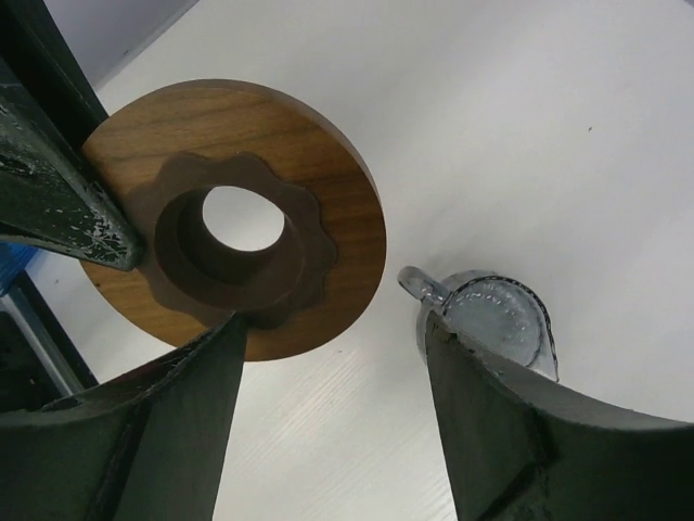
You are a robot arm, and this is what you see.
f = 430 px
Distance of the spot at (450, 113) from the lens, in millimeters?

432 millimeters

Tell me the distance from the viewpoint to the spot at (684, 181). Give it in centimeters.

38.5 centimeters

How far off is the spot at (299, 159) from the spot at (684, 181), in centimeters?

42.2 centimeters

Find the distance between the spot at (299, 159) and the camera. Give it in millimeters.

116 millimeters

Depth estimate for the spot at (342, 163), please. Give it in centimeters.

11.8 centimeters

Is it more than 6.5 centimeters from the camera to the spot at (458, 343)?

yes

